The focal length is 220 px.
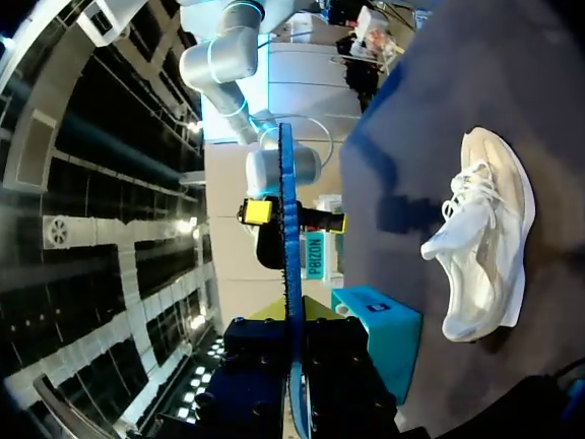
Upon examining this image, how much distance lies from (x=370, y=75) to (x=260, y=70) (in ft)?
4.11

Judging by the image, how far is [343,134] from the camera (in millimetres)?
2229

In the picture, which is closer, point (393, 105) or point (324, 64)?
point (393, 105)

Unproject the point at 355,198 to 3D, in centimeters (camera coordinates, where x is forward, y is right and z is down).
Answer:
(85.5, 26.1, -8.5)

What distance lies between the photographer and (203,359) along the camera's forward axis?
242.26 inches

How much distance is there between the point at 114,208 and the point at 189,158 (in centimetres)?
331.9

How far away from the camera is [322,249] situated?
182.2 centimetres

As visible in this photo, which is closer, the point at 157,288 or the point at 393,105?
the point at 393,105

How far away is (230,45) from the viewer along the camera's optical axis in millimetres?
343

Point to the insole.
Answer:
[288, 271]

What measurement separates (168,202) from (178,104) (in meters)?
3.09

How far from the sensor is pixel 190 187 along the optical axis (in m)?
6.50

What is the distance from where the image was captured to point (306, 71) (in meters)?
2.19

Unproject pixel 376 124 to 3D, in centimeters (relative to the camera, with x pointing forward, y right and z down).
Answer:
(60.9, 27.0, -30.6)

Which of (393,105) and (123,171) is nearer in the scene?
(393,105)

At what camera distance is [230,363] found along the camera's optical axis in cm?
6.8

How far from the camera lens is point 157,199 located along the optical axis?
205.77 inches

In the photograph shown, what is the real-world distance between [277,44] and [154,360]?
7.80m
